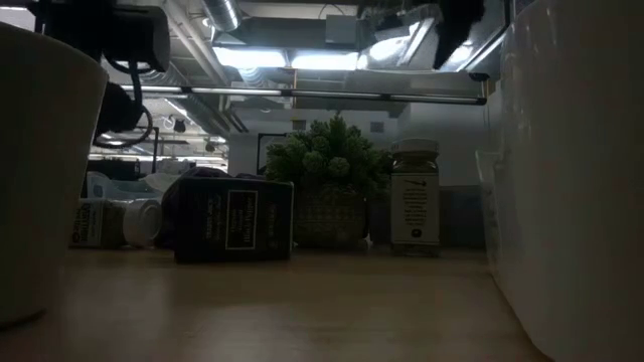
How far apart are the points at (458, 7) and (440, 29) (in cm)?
8.4
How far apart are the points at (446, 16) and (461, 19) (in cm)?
2.2
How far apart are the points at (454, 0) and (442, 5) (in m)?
0.018
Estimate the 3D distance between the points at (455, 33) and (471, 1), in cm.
4.3
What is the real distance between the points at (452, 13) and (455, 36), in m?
0.032
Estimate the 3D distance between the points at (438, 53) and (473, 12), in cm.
6.6
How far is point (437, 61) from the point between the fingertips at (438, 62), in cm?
2.4
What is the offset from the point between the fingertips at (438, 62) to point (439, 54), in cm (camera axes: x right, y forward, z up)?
-0.8, -2.7, 0.2
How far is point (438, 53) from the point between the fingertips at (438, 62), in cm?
2.9
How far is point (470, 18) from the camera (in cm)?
45.6
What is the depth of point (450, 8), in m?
0.460
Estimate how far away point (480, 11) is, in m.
0.441
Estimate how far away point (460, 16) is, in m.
0.466
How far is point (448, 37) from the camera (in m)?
0.474
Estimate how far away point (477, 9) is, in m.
0.440
